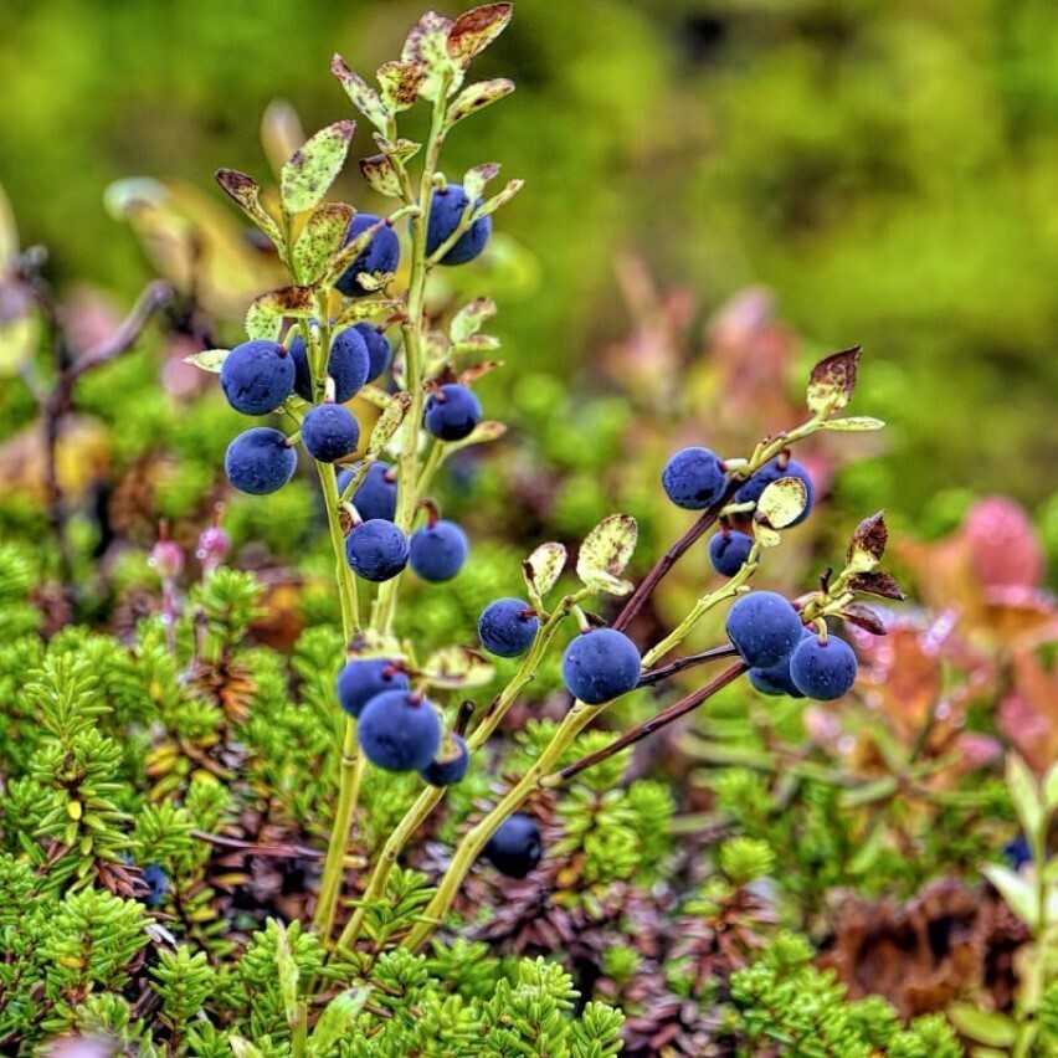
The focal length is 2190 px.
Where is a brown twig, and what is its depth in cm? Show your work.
Location: (648, 725)
Edges: (544, 785), (748, 666)
Size in the image = √((748 - 544)² + (785 - 666)²) = 236 px
True size ≈ 2.7 cm
Distance = focal length · true size / size in the image = 2190 · 2.7 / 236 = 25.1 cm
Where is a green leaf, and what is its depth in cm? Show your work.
Location: (314, 168)
Edges: (284, 209), (347, 121)
Size in the image = √((347 - 284)² + (209 - 121)²) = 108 px
True size ≈ 1.2 cm
Distance = focal length · true size / size in the image = 2190 · 1.2 / 108 = 24.3 cm
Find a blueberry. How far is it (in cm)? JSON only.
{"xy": [399, 732], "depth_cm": 22.0}
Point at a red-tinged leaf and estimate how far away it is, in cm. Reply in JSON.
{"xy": [833, 381], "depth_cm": 24.3}
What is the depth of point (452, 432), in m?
0.27
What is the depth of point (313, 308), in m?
0.23
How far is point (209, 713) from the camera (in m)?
0.28
